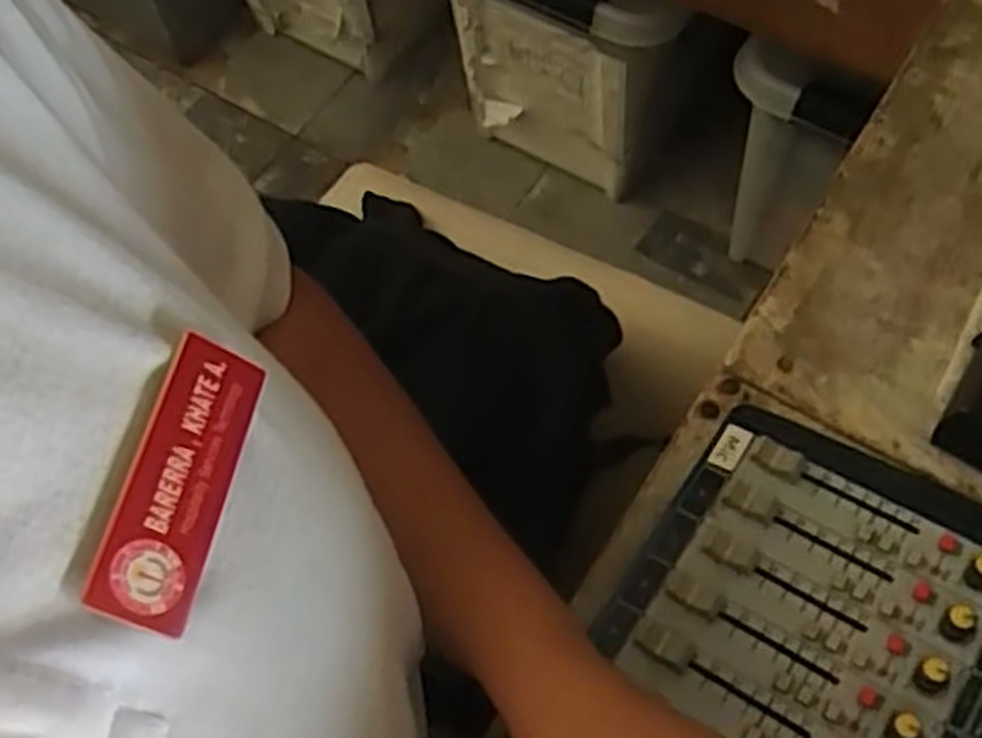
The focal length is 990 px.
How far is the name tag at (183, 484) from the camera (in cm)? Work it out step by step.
Edges: (222, 346), (127, 623)
True span ≈ 6.4 cm
Span in the image = √((222 - 127)² + (623 - 346)²) = 293 px
Distance from the camera = focal length × true span / span in the image = 990 × 6.4 / 293 = 21.6 cm
